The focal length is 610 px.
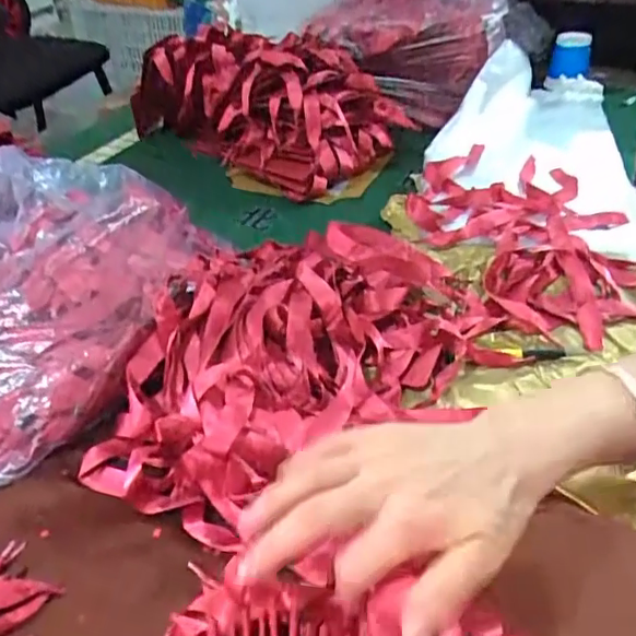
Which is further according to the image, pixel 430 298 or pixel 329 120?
pixel 329 120

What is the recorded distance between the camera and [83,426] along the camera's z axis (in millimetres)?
511

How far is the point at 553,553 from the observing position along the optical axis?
425 millimetres

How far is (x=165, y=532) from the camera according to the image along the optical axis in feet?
1.470

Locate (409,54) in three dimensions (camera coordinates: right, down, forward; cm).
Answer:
(13.6, -39.3, 90.9)

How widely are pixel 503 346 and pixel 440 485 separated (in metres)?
0.331

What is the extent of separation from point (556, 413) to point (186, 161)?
2.793 ft

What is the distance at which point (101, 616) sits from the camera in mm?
405

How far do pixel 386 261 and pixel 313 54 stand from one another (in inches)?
17.87

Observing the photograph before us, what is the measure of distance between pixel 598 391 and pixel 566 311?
293 millimetres

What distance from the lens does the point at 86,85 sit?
2.071 meters

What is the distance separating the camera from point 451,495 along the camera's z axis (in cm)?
27.8

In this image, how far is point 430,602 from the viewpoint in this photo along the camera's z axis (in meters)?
0.252

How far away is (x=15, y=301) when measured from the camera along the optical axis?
51.9cm

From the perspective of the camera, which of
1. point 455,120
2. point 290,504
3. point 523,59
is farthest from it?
point 523,59

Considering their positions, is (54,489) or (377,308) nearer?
(54,489)

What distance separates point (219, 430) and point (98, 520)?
114 millimetres

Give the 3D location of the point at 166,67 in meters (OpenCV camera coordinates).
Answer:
(-0.230, -0.381, 0.926)

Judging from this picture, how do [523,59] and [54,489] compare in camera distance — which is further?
[523,59]

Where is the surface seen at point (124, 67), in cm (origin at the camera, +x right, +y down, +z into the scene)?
(-78.6, -101.7, 247.2)

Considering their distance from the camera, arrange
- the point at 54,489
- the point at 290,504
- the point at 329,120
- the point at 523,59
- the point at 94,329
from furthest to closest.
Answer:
the point at 523,59, the point at 329,120, the point at 94,329, the point at 54,489, the point at 290,504

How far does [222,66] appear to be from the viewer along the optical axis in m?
0.897

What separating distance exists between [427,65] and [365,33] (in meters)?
0.105
